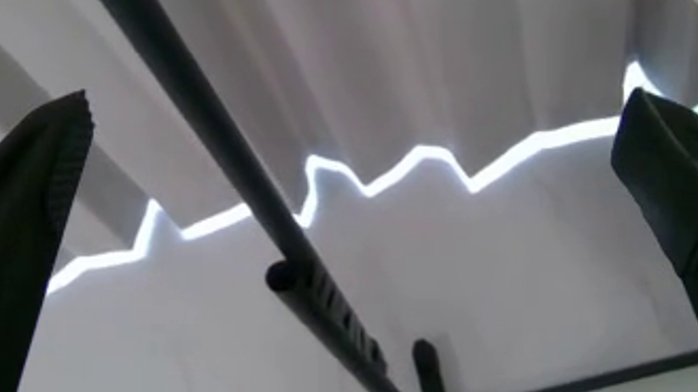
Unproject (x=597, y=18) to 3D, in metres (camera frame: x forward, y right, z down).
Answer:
(1.049, 0.375, -0.271)

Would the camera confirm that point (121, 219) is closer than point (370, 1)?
No

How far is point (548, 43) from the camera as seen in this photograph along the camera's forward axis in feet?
3.571

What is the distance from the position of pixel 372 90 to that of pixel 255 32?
0.799ft

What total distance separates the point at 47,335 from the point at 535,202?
39.47 inches

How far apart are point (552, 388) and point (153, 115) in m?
0.782

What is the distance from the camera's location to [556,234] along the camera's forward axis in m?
1.245

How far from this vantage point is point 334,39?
40.44 inches

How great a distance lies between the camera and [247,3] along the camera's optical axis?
0.943m

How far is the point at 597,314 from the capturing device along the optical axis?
1179mm

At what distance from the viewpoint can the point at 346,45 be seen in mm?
1042

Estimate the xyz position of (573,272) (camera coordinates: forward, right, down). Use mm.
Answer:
(1214, 379, 129)

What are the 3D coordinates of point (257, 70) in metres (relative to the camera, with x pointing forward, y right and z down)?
(1.074, -0.147, -0.198)

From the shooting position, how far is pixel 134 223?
55.74 inches

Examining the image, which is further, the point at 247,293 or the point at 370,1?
the point at 247,293

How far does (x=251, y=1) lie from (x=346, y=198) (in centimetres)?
52.3

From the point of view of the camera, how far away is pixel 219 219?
1.409 metres

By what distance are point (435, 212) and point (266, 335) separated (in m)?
0.393

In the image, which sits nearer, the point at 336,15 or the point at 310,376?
the point at 336,15

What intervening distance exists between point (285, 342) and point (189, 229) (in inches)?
12.52

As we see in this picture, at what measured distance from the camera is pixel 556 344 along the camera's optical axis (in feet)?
3.860
